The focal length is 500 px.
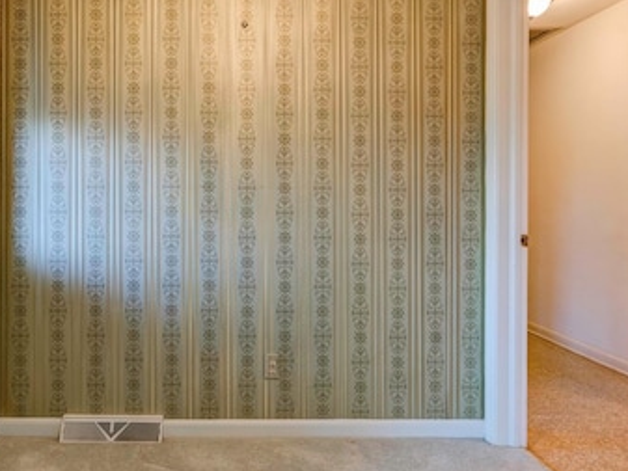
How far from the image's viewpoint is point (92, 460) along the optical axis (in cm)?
219

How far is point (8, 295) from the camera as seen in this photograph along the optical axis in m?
2.31

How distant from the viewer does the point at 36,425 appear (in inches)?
93.2

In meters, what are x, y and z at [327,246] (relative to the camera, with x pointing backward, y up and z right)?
(-2.58, -0.05, 0.04)

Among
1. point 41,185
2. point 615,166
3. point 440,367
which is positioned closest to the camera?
point 41,185

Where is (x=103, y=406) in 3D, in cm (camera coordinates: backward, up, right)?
(-244, -86, -108)

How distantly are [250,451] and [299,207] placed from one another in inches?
46.9

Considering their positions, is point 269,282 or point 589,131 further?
point 589,131

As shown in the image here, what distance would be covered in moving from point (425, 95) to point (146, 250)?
1.63 m

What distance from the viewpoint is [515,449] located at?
2626mm

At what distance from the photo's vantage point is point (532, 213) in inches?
199

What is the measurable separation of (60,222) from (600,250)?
12.6 feet

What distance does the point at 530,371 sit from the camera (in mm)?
3858

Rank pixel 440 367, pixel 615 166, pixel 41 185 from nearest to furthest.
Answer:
pixel 41 185
pixel 440 367
pixel 615 166

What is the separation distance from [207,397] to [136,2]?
2.02m

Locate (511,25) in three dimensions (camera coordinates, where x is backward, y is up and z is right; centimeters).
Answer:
(-253, 105, 95)

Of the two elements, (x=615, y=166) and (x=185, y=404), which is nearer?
(x=185, y=404)

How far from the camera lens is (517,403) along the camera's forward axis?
8.76 ft

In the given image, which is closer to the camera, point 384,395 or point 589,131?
point 384,395

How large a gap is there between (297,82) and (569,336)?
11.0ft

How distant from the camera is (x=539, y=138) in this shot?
4809 mm

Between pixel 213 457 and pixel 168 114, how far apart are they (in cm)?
165

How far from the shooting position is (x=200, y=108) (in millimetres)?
2403
